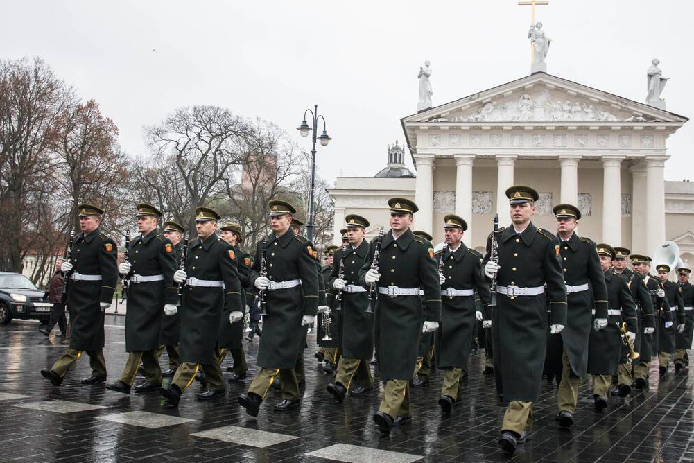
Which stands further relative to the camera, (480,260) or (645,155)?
(645,155)

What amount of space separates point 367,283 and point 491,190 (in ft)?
134

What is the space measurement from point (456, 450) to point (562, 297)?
1.87 m

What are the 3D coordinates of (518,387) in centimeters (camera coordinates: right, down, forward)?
(163, 148, 677)

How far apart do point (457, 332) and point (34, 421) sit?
5.12 meters

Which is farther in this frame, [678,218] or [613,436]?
[678,218]

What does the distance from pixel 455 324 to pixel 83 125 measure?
3399 centimetres

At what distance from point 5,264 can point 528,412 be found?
129ft

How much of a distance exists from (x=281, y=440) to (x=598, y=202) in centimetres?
4325

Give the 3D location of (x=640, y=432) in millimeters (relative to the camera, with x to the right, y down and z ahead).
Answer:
(3176, 2181, 7718)

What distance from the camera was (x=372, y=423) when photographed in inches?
301

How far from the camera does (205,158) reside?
1824 inches

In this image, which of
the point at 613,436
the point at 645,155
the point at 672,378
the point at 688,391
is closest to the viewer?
the point at 613,436

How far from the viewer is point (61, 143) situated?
1475 inches

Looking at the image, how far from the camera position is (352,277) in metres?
10.3

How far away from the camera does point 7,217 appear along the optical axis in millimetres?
35644

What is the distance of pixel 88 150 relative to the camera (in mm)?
38433

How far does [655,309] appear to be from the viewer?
46.6ft

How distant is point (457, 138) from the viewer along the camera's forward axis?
44849 millimetres

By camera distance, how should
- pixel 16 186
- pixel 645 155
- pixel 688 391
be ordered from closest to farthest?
pixel 688 391 < pixel 16 186 < pixel 645 155

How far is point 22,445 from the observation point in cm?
602

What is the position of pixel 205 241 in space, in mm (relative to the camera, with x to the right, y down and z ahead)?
(-1749, 125, 8878)

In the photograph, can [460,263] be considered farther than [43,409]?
Yes
